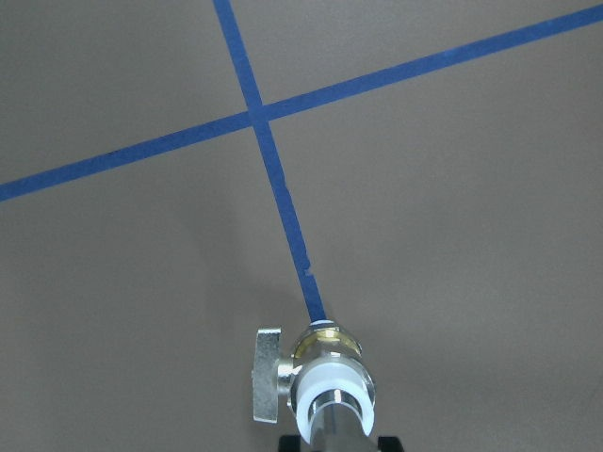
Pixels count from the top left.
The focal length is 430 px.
### What's the range from the camera to the surface at 301,284?
[A] 7 inches
[B] 11 inches
[B]

### How far would I have to move to get from the surface at 449,29 to the surface at 381,182 in a straight line?
[A] 4 inches
[B] 2 inches
[A]

### Tell me how far into the scene the surface at 95,117 sits, measured from the camera.
[A] 18 inches
[B] 11 inches
[B]

